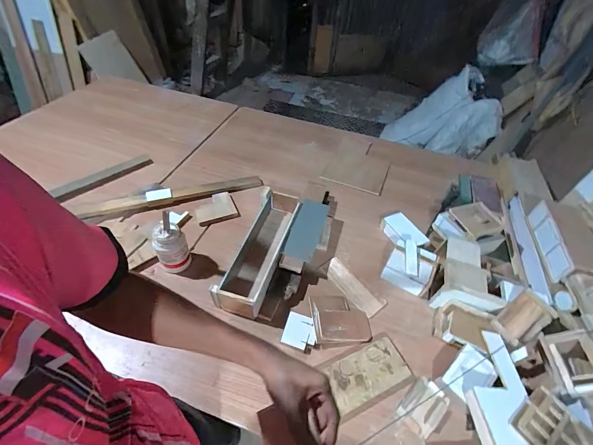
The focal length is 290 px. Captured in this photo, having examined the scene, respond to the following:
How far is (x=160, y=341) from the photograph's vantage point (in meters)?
0.392

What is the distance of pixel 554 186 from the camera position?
5.901 feet

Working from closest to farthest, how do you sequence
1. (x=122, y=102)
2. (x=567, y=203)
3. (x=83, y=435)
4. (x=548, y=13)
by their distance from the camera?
(x=83, y=435) < (x=567, y=203) < (x=122, y=102) < (x=548, y=13)

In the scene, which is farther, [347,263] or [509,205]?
[509,205]

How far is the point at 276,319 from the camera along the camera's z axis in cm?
72.1

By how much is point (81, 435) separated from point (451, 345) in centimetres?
74.3

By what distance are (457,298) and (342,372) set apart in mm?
340

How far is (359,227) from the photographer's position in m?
0.980

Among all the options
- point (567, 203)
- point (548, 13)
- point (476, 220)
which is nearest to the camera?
point (476, 220)

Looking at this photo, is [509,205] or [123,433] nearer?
[123,433]

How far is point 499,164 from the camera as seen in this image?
1.290m

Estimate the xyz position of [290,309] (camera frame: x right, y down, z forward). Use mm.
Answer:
(-14, 219, 737)

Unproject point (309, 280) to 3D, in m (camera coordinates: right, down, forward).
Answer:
(0.034, 0.156, 0.792)

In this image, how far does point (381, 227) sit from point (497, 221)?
0.328 meters

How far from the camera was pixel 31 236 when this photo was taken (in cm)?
20.8

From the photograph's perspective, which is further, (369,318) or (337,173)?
(337,173)

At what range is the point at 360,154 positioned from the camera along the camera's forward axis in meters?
1.205

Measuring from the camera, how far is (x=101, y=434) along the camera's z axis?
0.916ft

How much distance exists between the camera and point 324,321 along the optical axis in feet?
2.369

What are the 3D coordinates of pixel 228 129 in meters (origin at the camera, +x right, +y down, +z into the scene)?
(-0.303, -0.415, 1.313)

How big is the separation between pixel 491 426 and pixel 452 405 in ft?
0.337

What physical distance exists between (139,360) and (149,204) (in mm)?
494

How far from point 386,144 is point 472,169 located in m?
0.406
